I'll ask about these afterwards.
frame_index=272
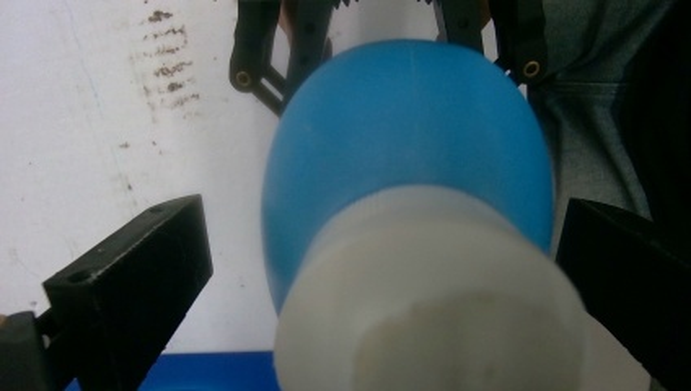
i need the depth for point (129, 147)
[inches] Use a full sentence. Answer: In camera coordinates, point (129, 147) has a depth of 10.3 inches.
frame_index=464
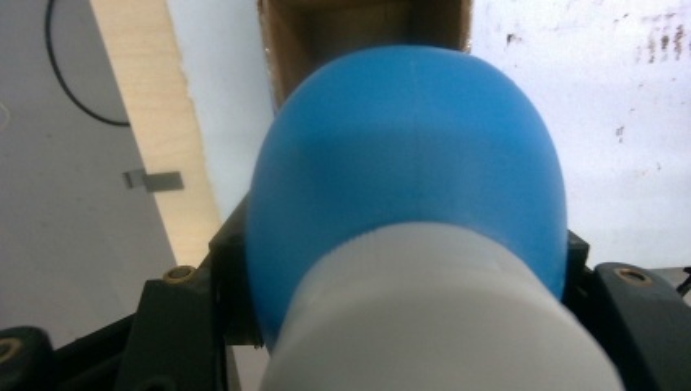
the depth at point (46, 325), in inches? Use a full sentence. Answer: The camera sees point (46, 325) at a depth of 51.8 inches.
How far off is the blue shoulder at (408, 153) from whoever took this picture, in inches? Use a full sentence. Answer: From the viewpoint of this photo, the blue shoulder at (408, 153) is 3.2 inches away.
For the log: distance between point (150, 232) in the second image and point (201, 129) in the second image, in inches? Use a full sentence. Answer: The distance from point (150, 232) in the second image to point (201, 129) in the second image is 36.7 inches.
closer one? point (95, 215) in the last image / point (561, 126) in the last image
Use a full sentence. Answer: Out of point (95, 215) in the last image and point (561, 126) in the last image, closest to the camera is point (561, 126) in the last image.
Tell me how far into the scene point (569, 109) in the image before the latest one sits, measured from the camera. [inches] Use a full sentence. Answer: From the lens, point (569, 109) in the image before the latest one is about 14.3 inches away.
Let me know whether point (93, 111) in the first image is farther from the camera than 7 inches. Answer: yes
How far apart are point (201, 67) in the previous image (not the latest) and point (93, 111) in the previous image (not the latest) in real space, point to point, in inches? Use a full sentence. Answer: Measured point to point, point (201, 67) in the previous image (not the latest) and point (93, 111) in the previous image (not the latest) are 3.5 inches apart.
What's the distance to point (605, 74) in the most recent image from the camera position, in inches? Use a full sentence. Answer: Relative to the camera, point (605, 74) in the most recent image sits at a depth of 12.7 inches.
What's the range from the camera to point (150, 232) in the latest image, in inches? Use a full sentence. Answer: The estimated depth of point (150, 232) in the latest image from the camera is 44.8 inches.
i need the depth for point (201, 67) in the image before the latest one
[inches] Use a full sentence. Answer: From where the picture was taken, point (201, 67) in the image before the latest one is about 9.6 inches away.
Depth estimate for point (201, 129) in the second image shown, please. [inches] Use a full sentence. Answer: From where the picture was taken, point (201, 129) in the second image shown is about 14.3 inches away.
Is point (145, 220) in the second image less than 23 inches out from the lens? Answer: no
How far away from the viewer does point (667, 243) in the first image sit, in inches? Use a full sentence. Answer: From where the picture was taken, point (667, 243) in the first image is about 2.6 inches away.
